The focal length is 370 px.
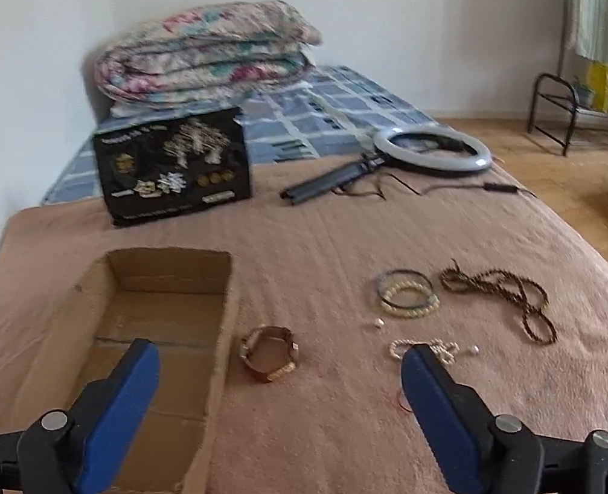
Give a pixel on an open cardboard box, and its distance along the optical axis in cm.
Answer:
[180,375], 32.6 cm

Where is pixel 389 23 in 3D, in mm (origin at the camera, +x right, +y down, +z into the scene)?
(424, -1059, 1516)

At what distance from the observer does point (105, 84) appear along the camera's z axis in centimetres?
96.4

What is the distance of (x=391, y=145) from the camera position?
26.83 inches

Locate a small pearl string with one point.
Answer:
(447, 355)

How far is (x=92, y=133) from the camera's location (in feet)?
3.321

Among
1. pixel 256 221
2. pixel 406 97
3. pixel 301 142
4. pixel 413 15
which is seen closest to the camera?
pixel 256 221

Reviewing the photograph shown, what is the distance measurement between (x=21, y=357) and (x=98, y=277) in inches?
5.56

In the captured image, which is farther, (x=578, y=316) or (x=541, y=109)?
(x=541, y=109)

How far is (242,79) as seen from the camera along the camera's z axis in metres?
1.116

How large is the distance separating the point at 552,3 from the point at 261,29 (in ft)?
6.190

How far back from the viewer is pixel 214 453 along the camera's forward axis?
269 mm

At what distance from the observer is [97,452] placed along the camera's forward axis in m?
0.064

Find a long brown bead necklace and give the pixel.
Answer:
(511, 296)

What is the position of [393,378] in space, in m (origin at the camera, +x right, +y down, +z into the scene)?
(0.085, 0.123, 0.326)

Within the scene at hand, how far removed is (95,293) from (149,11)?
4.679 feet

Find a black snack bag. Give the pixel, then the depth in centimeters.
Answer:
[173, 166], 52.3 centimeters

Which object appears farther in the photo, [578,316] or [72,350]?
[578,316]

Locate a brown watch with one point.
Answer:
(268, 353)

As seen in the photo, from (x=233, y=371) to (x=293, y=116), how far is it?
0.784 m

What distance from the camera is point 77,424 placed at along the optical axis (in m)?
0.067

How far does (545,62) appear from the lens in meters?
1.734
